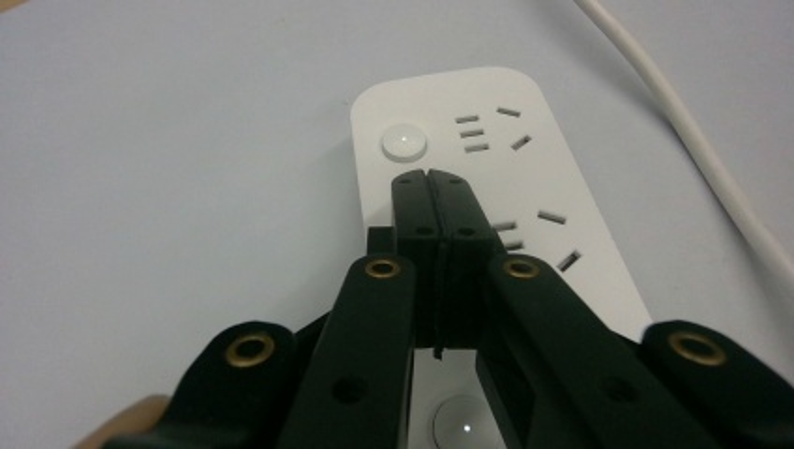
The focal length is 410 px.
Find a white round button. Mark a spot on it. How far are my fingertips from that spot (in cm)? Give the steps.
Where the fingertips would meet: at (433, 231), depth ≈ 11.2 cm
White round button: at (405, 144), depth ≈ 13.4 cm
Forward = object depth - fingertip depth = 13.4 - 11.2 = 2.2 cm
Right of the fingertips ≈ -0.7 cm
Down from the fingertips ≈ -2.8 cm
Distance = √(forward² + right² + down²) = √(2.2² + (-0.7)² + (-2.8)²) = 3.6 cm
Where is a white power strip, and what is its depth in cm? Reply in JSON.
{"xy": [487, 178], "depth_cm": 12.6}
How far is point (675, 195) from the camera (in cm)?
15.4
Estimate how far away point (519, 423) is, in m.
0.07
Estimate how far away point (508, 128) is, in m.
0.14
